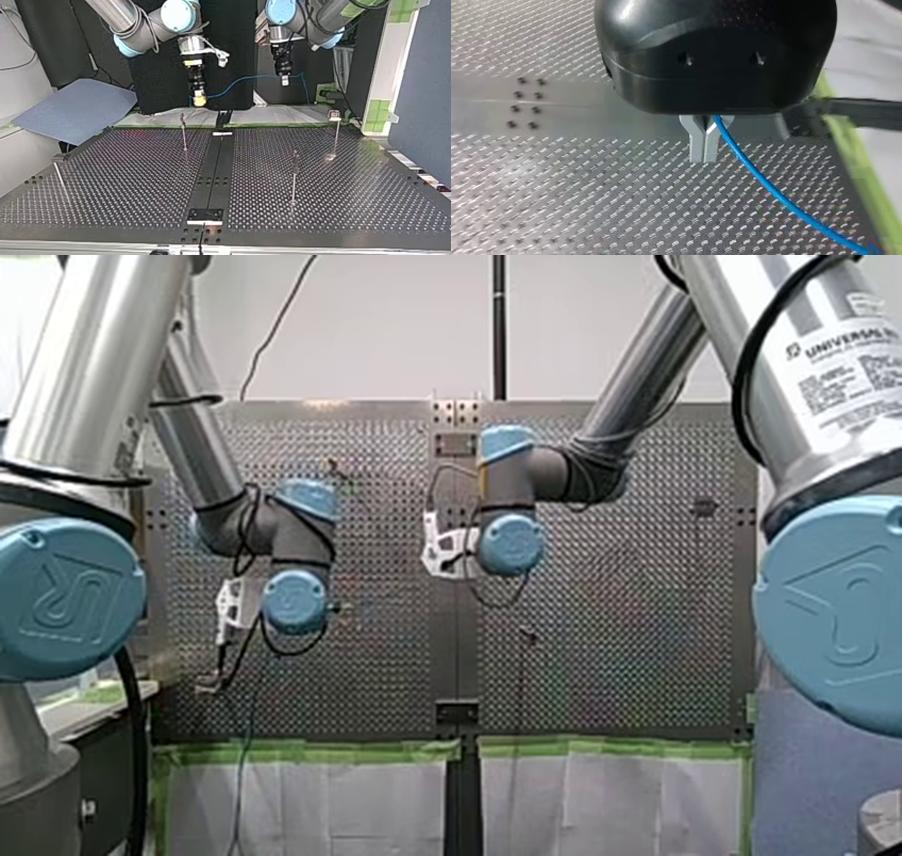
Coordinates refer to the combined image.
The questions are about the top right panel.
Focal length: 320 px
3D dist the point at (492, 140) to the point at (519, 41) = 217mm.
deeper of the point at (800, 145) and the point at (489, 185) = The point at (800, 145).
the point at (492, 140) observed depth = 464mm.
depth difference (the point at (845, 112) farther than the point at (679, 203)) = 167mm.
estimated 3D distance, the point at (679, 203) to the point at (456, 24) = 516mm.
